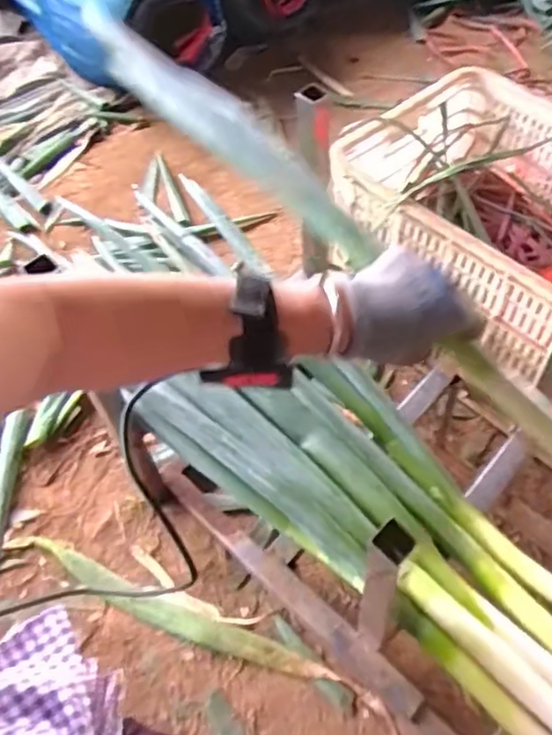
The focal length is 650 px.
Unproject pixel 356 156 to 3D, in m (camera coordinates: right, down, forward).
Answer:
(0.113, -0.299, 0.881)

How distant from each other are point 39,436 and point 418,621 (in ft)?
2.014

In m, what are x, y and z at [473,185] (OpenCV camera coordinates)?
(0.320, -0.297, 1.005)

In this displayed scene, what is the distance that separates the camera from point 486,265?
0.755m

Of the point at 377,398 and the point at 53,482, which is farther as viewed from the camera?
the point at 53,482

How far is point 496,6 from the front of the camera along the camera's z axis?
1.578 metres

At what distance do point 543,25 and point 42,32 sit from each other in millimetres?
1262

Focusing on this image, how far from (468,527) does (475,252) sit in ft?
1.055

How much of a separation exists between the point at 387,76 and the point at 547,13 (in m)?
0.481

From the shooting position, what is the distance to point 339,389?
0.696 metres

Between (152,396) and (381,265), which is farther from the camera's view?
(152,396)

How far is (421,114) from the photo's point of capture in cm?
93.0

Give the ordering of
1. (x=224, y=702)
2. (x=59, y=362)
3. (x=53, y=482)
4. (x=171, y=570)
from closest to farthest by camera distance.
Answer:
(x=59, y=362) → (x=224, y=702) → (x=171, y=570) → (x=53, y=482)

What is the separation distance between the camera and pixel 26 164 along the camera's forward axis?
128.0cm

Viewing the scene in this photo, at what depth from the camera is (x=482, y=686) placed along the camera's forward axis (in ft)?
1.904

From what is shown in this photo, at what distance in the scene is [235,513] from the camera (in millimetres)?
886

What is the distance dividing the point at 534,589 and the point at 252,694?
1.154 ft

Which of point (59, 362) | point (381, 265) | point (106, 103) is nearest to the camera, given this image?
point (59, 362)

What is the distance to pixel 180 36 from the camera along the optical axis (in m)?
1.288

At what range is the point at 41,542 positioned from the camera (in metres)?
0.901

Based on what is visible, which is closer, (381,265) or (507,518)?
(381,265)

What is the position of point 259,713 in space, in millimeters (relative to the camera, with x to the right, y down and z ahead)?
(-16, 382, 766)

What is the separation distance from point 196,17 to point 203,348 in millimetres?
1117
